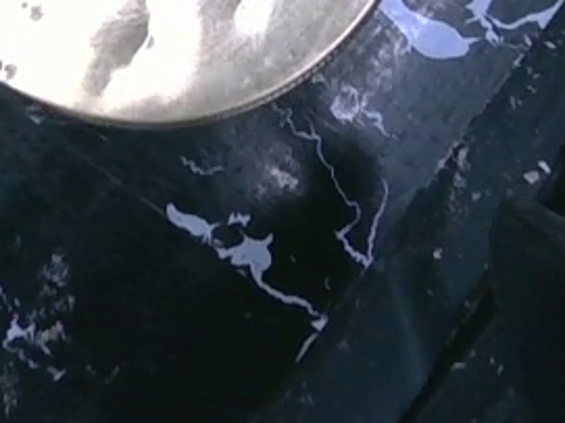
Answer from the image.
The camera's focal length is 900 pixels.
Input: At what distance from the camera does point (x=219, y=342) appear?
Output: About 208 millimeters
Input: Determine the distance from point (x=67, y=374) to point (x=142, y=405).
Output: About 18 millimeters
Input: Where along the depth axis is point (x=484, y=157), counting from the camera?
Output: About 213 millimeters
Input: What's the camera's distance to point (x=142, y=405)?
Output: About 208 millimeters
Input: Where along the depth axis is point (x=67, y=46), counting from the camera?
Output: About 127 millimeters
Input: quick q: point (x=507, y=388) farther from cam than point (x=46, y=140)? (yes/no)
Output: Yes
Input: Compute the depth of point (x=67, y=374) in camera coordinates.
Output: About 204 millimeters
